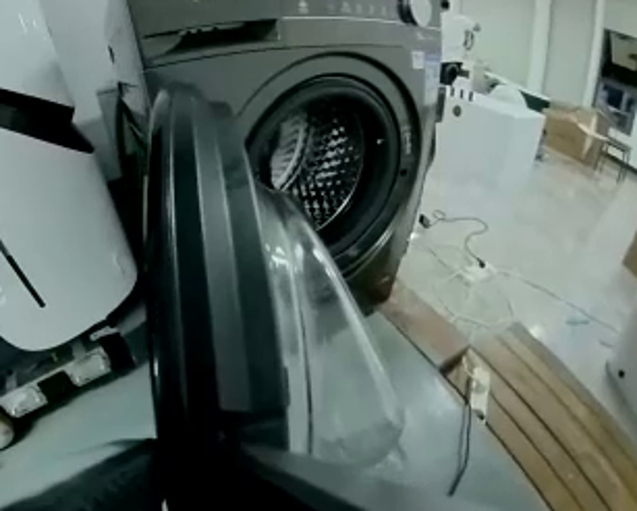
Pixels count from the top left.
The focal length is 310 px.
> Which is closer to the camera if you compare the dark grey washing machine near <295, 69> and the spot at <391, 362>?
the dark grey washing machine near <295, 69>
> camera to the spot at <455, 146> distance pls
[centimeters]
275.9 cm
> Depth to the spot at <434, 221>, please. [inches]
83.4 in
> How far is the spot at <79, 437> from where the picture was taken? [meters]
0.547 m
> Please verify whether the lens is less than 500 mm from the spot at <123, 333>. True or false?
false
